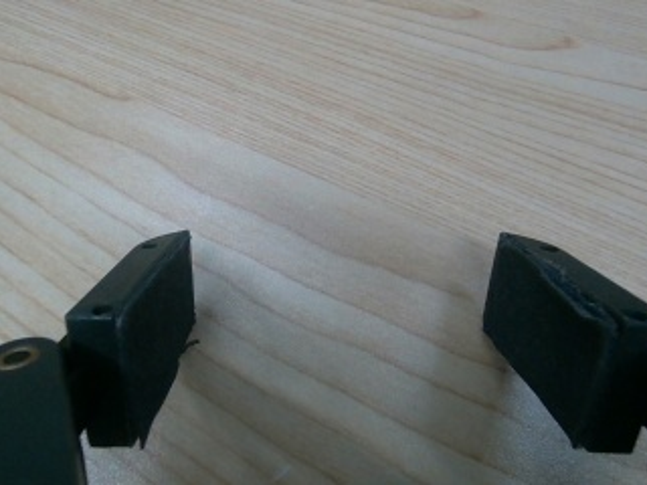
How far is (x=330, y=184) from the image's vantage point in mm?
124

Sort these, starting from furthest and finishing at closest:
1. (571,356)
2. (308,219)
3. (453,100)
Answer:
(453,100) > (308,219) > (571,356)

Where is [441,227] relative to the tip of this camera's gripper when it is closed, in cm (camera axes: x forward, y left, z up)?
(0.6, -2.9, 1.0)

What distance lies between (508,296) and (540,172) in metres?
0.06

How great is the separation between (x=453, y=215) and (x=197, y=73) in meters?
0.09

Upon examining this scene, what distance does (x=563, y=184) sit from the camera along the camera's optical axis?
0.13 metres

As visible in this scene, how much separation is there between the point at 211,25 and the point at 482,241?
11.9 cm

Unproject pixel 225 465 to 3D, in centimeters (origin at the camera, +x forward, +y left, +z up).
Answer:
(8.9, 2.0, -4.6)

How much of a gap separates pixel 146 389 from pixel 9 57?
0.462 feet

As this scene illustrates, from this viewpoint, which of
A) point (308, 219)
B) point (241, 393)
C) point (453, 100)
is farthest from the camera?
point (453, 100)

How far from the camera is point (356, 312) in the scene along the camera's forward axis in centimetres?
10.6

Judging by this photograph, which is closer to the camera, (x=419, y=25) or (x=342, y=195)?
(x=342, y=195)

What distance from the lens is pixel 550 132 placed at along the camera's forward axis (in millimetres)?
136

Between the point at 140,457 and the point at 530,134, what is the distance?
135mm

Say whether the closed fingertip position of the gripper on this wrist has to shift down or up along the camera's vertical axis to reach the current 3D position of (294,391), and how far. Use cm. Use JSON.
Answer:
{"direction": "down", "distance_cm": 2.6}

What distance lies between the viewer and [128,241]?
0.11m

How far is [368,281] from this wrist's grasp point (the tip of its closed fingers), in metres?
0.01

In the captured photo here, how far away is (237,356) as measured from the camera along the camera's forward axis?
0.10 m

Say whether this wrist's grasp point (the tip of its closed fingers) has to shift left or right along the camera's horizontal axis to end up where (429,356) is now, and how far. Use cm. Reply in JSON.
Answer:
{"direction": "right", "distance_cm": 2.2}

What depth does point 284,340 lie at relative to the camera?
0.334 feet

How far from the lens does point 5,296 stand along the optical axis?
103 millimetres

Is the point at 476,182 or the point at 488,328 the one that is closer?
the point at 488,328

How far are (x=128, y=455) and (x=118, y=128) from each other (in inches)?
3.64

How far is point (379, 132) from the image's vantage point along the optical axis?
13.4 centimetres

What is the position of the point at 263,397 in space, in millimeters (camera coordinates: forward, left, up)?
(96, 13, -34)

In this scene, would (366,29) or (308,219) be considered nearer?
(308,219)

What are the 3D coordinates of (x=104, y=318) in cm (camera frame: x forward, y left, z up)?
(5.9, 3.0, -1.1)
